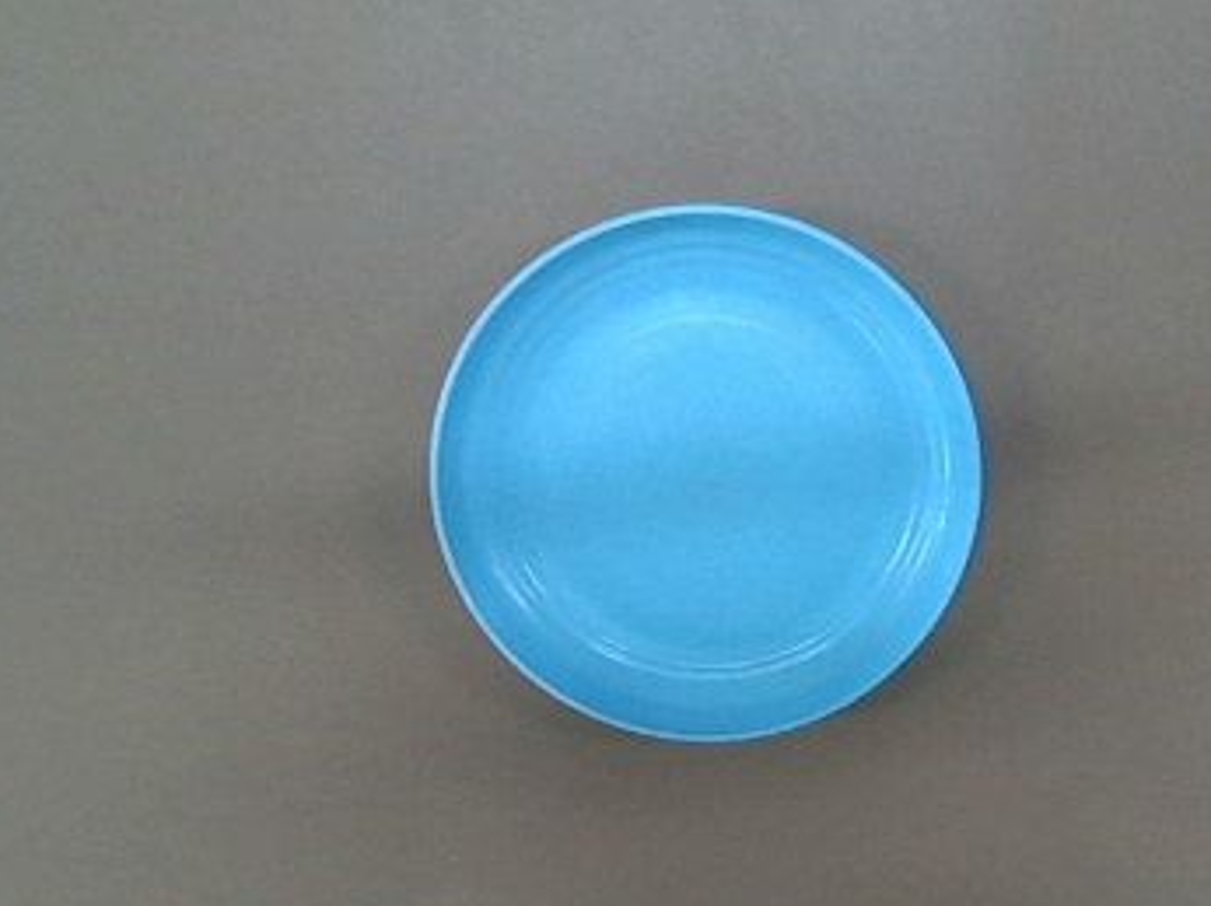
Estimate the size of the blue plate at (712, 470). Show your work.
Real size: about 19.7 cm
Edge pixels: (432, 473), (981, 473)
Apparent size = 981 - 432 = 549 px
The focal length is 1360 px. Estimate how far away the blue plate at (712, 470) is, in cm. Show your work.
Depth = focal length * real size / apparent size = 1360 * 19.7 / 549 = 48.8 cm
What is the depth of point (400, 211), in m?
0.483
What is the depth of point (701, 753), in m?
0.542
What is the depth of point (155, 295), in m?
0.489
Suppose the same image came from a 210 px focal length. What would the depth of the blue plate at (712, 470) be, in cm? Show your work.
Depth = focal length * real size / apparent size = 210 * 19.7 / 549 = 7.5 cm
